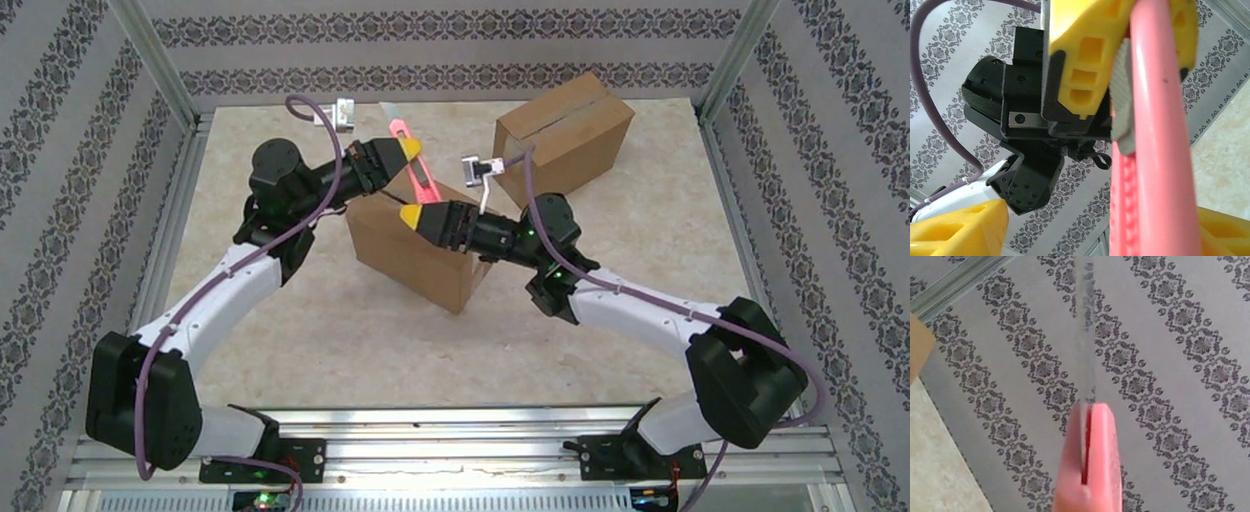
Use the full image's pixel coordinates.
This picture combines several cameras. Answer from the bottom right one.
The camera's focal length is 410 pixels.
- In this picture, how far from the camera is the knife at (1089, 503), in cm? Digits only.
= 5.6
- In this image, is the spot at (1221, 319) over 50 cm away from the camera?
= yes
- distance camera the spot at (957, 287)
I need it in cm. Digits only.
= 81.9
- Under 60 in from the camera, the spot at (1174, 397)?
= yes
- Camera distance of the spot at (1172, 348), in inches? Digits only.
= 28.9
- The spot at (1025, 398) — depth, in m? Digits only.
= 0.798
